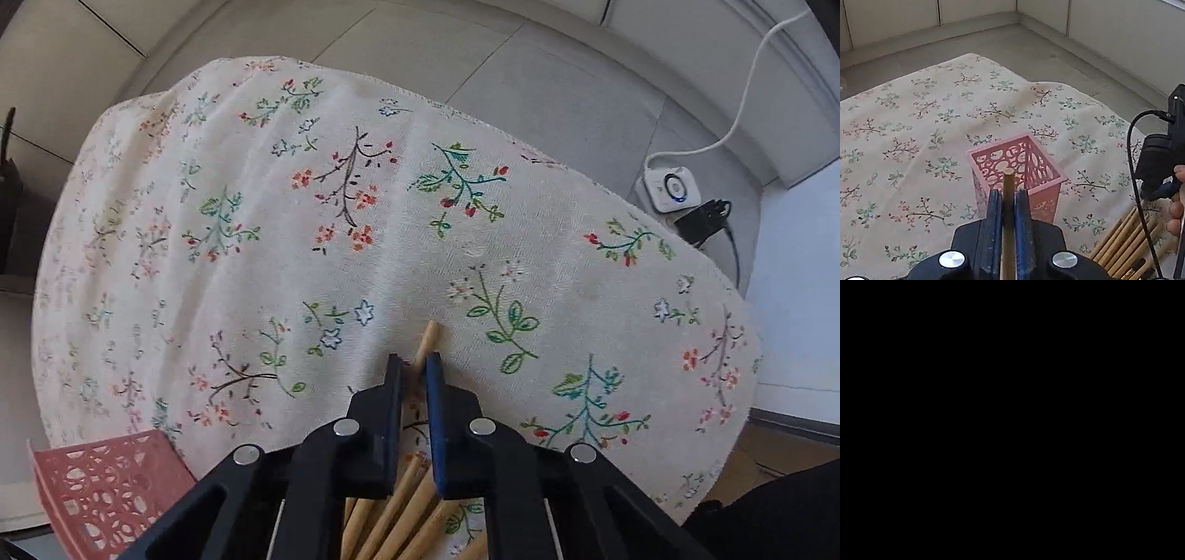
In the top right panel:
**What is the depth value of the spot at pixel column 842, row 228?**
13.7 inches

**From the camera's viewpoint, is the spot at pixel column 938, row 54 closer in than the spot at pixel column 1160, row 38? Yes or no?**
no

**Which is farther out, the spot at pixel column 1095, row 148 or the spot at pixel column 867, row 84?**
the spot at pixel column 867, row 84

**Say which is more distant from the camera: the spot at pixel column 940, row 278 or the spot at pixel column 991, row 32.**
the spot at pixel column 991, row 32

**If you stretched a string from the spot at pixel column 940, row 278 straight to the spot at pixel column 1095, row 148, how long would it be?**
16.7 inches

